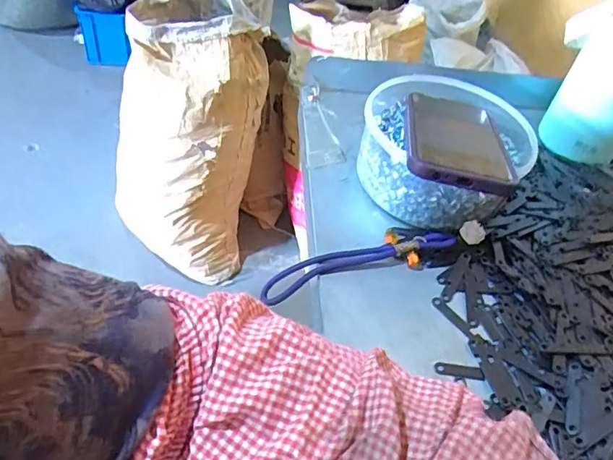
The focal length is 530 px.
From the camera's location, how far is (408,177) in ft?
1.445

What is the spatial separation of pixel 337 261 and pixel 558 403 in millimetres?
180

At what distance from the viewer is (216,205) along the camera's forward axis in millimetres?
1379

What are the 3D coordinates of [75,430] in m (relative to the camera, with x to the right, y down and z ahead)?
(-0.097, 0.084, 0.221)

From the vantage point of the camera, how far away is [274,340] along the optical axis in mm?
277

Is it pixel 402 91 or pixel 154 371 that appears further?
pixel 402 91

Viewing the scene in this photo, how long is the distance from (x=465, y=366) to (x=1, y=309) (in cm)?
28.7

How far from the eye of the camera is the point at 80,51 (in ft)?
7.290

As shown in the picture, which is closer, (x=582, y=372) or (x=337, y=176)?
(x=582, y=372)

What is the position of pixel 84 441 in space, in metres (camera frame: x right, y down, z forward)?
(-0.095, 0.090, 0.225)

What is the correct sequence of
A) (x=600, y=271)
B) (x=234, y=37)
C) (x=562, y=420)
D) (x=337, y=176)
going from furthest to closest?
1. (x=234, y=37)
2. (x=337, y=176)
3. (x=600, y=271)
4. (x=562, y=420)

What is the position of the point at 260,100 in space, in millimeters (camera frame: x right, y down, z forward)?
(-112, -314, 1286)

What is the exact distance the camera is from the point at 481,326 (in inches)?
15.48

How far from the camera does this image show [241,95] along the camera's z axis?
1.198 metres

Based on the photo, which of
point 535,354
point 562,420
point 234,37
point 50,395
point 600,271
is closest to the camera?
point 50,395

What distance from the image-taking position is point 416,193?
43.8 cm

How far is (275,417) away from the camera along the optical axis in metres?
0.256

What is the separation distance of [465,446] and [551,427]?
12.8 centimetres

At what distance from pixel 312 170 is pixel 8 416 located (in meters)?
0.342

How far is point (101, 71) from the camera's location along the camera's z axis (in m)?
1.864

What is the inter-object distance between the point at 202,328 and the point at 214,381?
0.097 ft

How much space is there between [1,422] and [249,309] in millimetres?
132

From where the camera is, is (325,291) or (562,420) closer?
(562,420)
